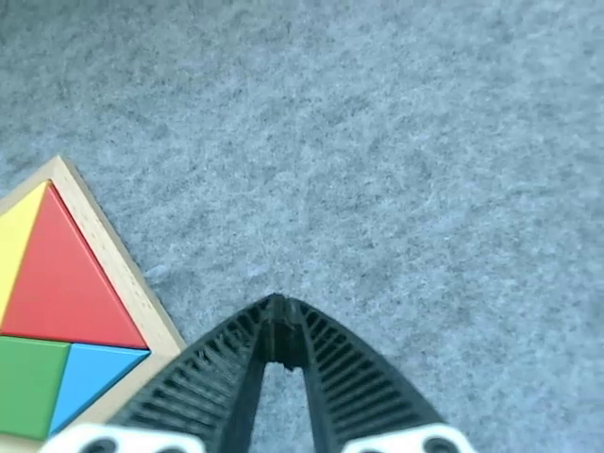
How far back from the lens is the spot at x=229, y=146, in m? ~0.193m
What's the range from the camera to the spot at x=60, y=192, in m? ~0.194m
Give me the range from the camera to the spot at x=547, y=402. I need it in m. ~0.132m
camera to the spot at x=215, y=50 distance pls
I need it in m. ~0.216m
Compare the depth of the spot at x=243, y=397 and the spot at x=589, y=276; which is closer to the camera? The spot at x=243, y=397
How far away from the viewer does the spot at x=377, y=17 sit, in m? ~0.200m
